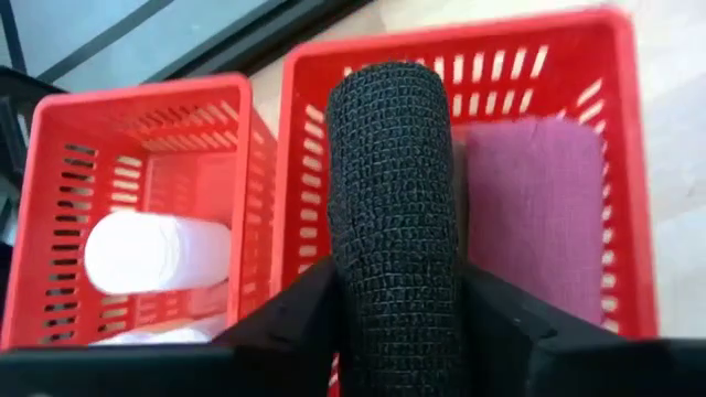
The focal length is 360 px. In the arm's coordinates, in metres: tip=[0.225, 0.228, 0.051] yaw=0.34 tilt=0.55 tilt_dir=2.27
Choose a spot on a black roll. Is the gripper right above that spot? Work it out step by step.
Black roll: at (392, 199)
Spot straight below the gripper: (388, 264)
Gap right in the picture ≈ 0.004 m
Gap up in the picture ≈ 0.015 m
Picture right, in the arm's axes = (cos(yaw), sin(yaw)) = (cos(0.34), sin(0.34)) = (0.943, 0.333)
Picture up, in the arm's axes = (-sin(yaw), cos(yaw)) = (-0.333, 0.943)
Move = gap right × picture right + gap up × picture up = 0.004 × (0.943, 0.333) + 0.015 × (-0.333, 0.943) = (-0.001, 0.015) m
New position = tip + move = (0.225, 0.228) + (-0.001, 0.015) = (0.224, 0.243) m
Distance to move = √((-0.001)² + 0.015²) = 0.015 m
Lined up (within 0.02 m)? 0.015 < 0.02, so yes
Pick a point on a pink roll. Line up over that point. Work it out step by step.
Pink roll: at (535, 210)
Spot straight below the gripper: (388, 264)
Gap right in the picture ≈ 0.044 m
Gap up in the picture ≈ 0.015 m
Picture right, in the arm's axes = (cos(yaw), sin(yaw)) = (cos(0.34), sin(0.34)) = (0.943, 0.333)
Picture up, in the arm's axes = (-sin(yaw), cos(yaw)) = (-0.333, 0.943)
Move = gap right × picture right + gap up × picture up = 0.044 × (0.943, 0.333) + 0.015 × (-0.333, 0.943) = (0.036, 0.029) m
New position = tip + move = (0.225, 0.228) + (0.036, 0.029) = (0.261, 0.257) m
Distance to move = √(0.036² + 0.029²) = 0.046 m
Lined up to begin with (within 0.02 m)? 0.046 ≥ 0.02, so no
